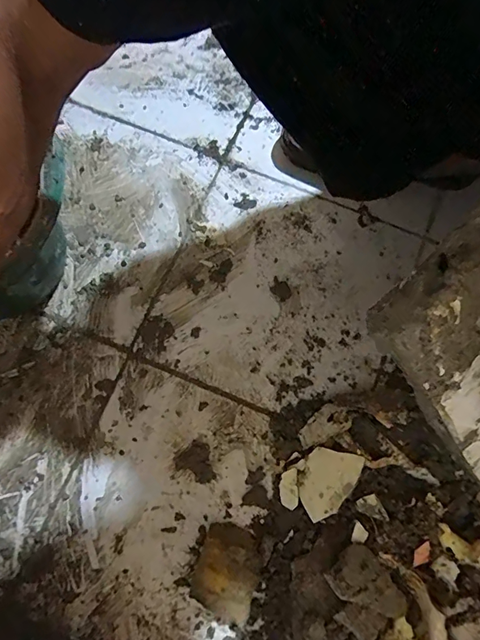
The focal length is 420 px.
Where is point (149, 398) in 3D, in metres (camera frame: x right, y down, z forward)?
(-0.111, 0.096, 0.516)

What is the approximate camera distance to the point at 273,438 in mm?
504

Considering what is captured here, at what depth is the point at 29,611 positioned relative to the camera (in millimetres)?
452

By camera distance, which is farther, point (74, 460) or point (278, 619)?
point (74, 460)

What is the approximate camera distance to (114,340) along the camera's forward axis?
535mm

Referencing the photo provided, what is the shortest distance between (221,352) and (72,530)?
264 mm

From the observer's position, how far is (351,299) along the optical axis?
1.823 ft

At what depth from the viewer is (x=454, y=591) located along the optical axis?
1.384 ft

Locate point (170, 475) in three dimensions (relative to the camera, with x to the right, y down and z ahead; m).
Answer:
(-0.082, 0.182, 0.493)

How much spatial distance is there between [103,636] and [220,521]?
0.17 meters

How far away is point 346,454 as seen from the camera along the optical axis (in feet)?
1.52

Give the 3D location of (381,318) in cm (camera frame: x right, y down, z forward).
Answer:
(5.7, -0.1, 17.0)

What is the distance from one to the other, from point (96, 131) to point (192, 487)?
50.4 cm

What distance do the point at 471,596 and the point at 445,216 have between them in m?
0.46

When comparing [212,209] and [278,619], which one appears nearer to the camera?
[278,619]

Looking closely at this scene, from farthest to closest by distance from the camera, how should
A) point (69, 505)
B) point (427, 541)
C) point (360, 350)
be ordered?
point (360, 350) → point (69, 505) → point (427, 541)

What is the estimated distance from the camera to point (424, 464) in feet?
1.58

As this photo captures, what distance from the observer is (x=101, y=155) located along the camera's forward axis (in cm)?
60.3

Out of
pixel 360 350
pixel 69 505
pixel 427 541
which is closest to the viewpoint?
pixel 427 541

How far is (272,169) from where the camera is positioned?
1.987 ft

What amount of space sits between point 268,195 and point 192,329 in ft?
0.71

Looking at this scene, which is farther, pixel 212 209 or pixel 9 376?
pixel 212 209

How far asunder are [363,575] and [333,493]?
7.9 cm
